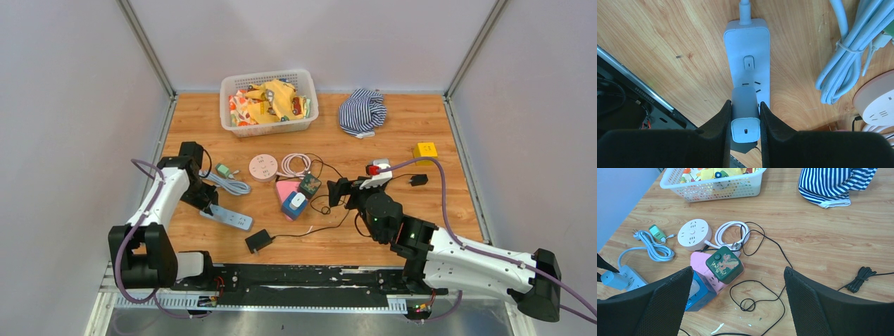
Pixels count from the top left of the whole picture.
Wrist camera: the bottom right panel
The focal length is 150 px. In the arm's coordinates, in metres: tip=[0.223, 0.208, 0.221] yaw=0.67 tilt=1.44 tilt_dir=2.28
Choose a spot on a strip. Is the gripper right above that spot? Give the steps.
Strip: at (630, 274)
Where the gripper would land: (766, 311)
Error right in the picture: about -0.375 m
Error up in the picture: about 0.105 m
Picture right, in the arm's axes = (cos(yaw), sin(yaw)) = (cos(0.67), sin(0.67)) = (0.784, 0.621)
Picture up, in the arm's axes = (-sin(yaw), cos(yaw)) = (-0.621, 0.784)
Move = error right * picture right + error up * picture up = -0.375 * (0.784, 0.621) + 0.105 * (-0.621, 0.784) = (-0.359, -0.151) m
Target = tip + move = (0.223, 0.208) + (-0.359, -0.151) = (-0.136, 0.057) m
Distance to move = sqrt((-0.359)^2 + (-0.151)^2) = 0.389 m
Lined up (within 0.02 m)? 0.389 >= 0.02, so no
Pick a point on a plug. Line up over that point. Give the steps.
Plug: at (611, 280)
Where the gripper would land: (766, 311)
Error right in the picture: about -0.354 m
Error up in the picture: about 0.067 m
Picture right, in the arm's axes = (cos(yaw), sin(yaw)) = (cos(0.67), sin(0.67)) = (0.784, 0.621)
Picture up, in the arm's axes = (-sin(yaw), cos(yaw)) = (-0.621, 0.784)
Move = error right * picture right + error up * picture up = -0.354 * (0.784, 0.621) + 0.067 * (-0.621, 0.784) = (-0.319, -0.167) m
Target = tip + move = (0.223, 0.208) + (-0.319, -0.167) = (-0.096, 0.041) m
Distance to move = sqrt((-0.319)^2 + (-0.167)^2) = 0.360 m
Lined up before the move (within 0.02 m)? 0.360 >= 0.02, so no
